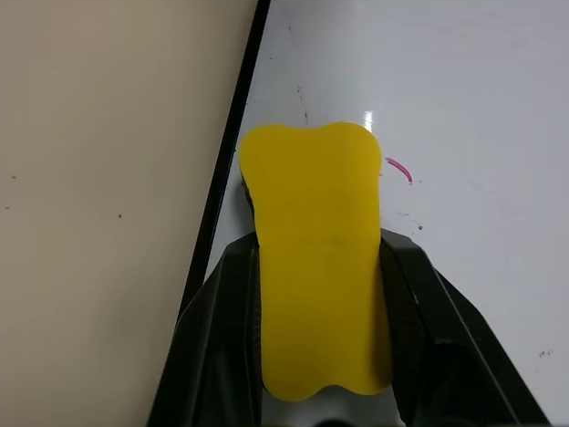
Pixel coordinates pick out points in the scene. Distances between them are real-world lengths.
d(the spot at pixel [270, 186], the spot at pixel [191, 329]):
4.0 cm.
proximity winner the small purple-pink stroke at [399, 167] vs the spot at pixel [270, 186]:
The spot at pixel [270, 186].
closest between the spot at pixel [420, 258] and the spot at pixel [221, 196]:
The spot at pixel [420, 258].
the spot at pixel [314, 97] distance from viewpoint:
12.9 cm.
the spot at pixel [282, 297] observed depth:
8.3 cm.
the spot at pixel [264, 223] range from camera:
8.8 cm.
